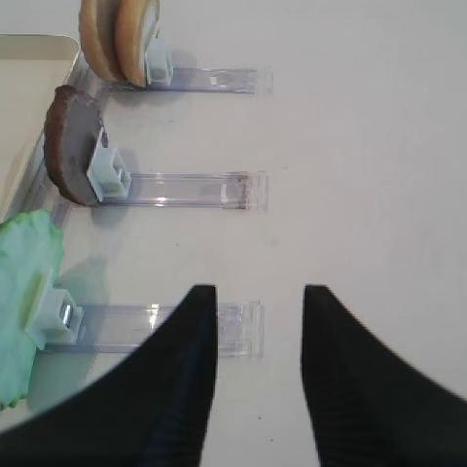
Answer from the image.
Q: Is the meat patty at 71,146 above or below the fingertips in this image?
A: above
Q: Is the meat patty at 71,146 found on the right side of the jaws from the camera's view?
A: no
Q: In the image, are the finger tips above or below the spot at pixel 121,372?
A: above
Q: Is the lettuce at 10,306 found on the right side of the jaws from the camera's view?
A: no
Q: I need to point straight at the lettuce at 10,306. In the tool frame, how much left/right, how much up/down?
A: left 14.0 cm; down 7.7 cm
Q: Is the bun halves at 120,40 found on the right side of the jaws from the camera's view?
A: no
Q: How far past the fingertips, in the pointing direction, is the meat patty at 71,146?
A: roughly 23.1 cm
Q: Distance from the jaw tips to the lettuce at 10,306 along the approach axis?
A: roughly 12.8 cm
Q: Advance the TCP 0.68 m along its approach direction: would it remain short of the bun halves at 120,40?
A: no
